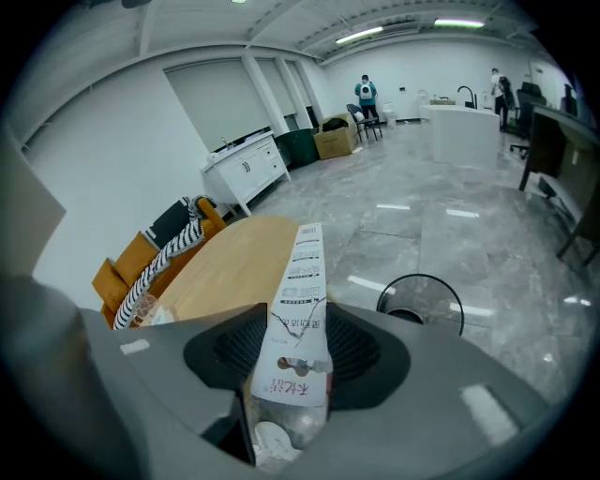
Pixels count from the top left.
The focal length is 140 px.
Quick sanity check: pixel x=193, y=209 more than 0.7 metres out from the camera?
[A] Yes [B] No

A

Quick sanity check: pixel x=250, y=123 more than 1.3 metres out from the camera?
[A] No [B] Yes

B

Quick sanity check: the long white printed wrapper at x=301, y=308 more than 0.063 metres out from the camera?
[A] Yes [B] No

A

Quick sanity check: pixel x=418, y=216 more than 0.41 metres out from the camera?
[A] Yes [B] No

A

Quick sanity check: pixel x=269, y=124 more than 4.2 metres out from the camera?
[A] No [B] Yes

A

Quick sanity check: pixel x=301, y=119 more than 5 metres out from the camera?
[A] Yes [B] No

B

